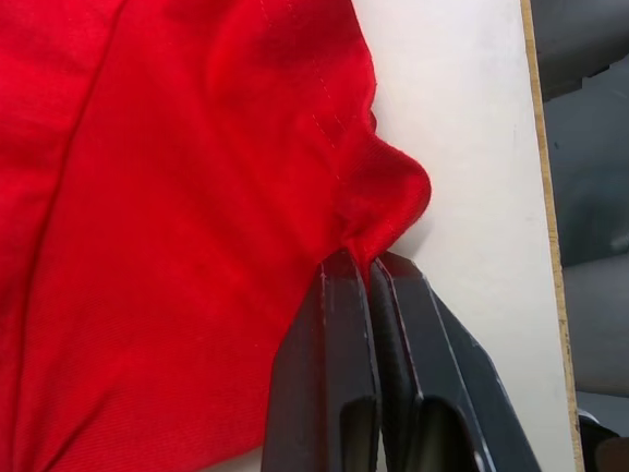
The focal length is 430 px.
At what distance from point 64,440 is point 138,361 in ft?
0.066

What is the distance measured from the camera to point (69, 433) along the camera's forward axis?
0.087m

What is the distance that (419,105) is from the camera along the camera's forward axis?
0.364 feet

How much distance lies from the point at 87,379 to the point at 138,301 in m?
0.019

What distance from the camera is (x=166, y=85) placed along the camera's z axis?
0.103 meters

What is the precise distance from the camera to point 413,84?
11.2cm

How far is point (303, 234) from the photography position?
97mm

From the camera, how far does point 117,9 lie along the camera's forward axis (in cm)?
10.8

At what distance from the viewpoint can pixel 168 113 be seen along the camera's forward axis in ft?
0.337

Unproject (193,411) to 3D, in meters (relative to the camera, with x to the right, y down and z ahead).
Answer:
(-0.025, 0.037, 0.090)

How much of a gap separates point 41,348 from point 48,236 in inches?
0.99

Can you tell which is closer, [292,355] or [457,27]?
[292,355]

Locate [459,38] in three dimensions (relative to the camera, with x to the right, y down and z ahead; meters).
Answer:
(0.039, -0.053, 0.112)

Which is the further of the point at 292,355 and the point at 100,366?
the point at 100,366

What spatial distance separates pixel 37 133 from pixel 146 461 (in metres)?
0.079

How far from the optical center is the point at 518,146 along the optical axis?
0.354 ft

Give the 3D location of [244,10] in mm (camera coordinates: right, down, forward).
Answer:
(-17, -55, 104)

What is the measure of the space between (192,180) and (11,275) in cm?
4.5

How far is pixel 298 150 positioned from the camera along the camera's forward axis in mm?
103

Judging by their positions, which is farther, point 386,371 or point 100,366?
point 100,366
